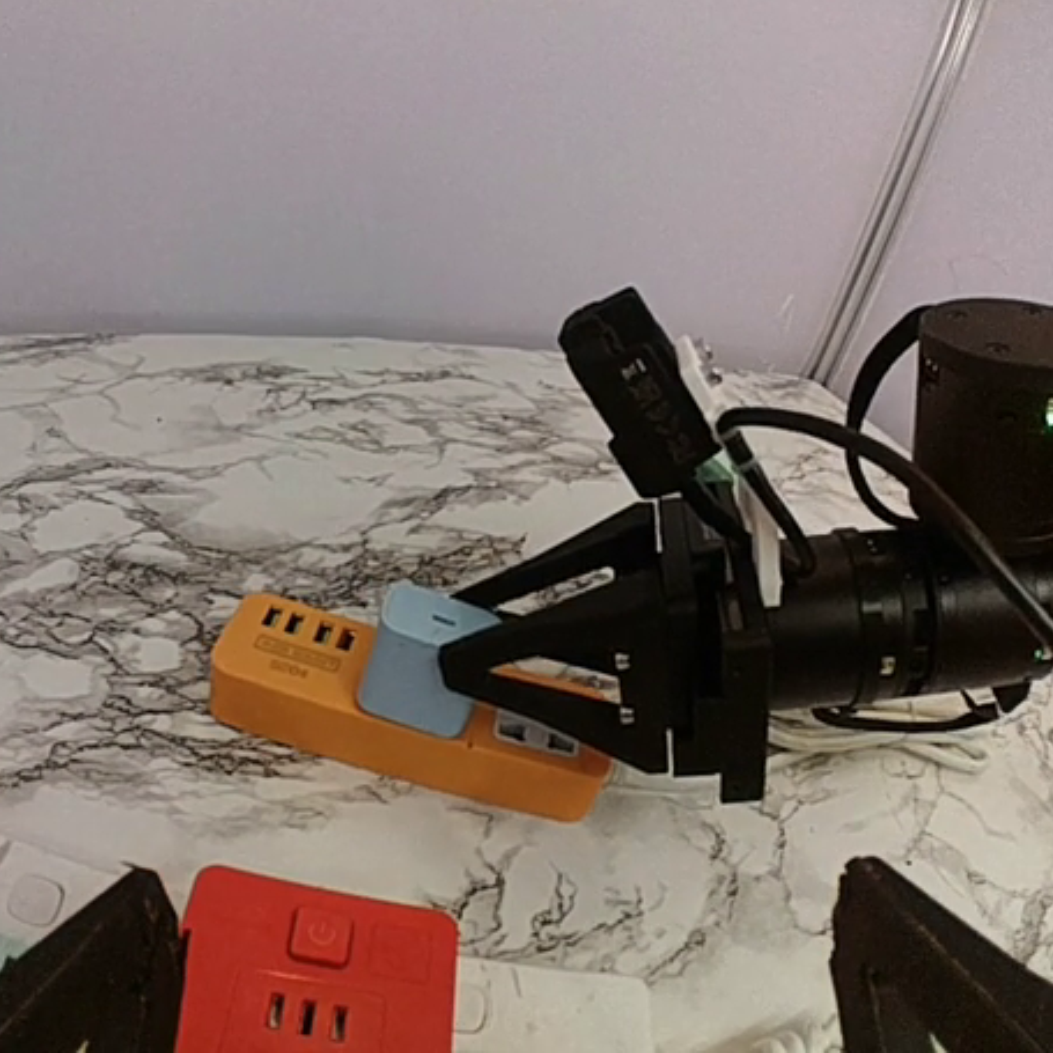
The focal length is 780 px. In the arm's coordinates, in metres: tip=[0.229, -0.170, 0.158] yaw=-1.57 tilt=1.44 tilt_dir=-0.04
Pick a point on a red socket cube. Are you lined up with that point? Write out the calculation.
Red socket cube: pixel (299, 973)
Where the gripper would land, going straight down: below the picture
Error right in the picture ≈ -0.024 m
Error up in the picture ≈ 0.015 m
Picture right, in the arm's axes = (cos(yaw), sin(yaw)) = (cos(-1.57), sin(-1.57)) = (0.001, -1.000)
Picture up, in the arm's axes = (-sin(yaw), cos(yaw)) = (1.000, 0.001)
Move = error right × picture right + error up × picture up = -0.024 × (0.001, -1.000) + 0.015 × (1.000, 0.001) = (0.015, 0.024) m
New position = tip + move = (0.229, -0.170) + (0.015, 0.024) = (0.244, -0.146) m
Distance to move = √(0.015² + 0.024²) = 0.028 m
Lined up (within 0.02 m)? 0.028 ≥ 0.02, so no
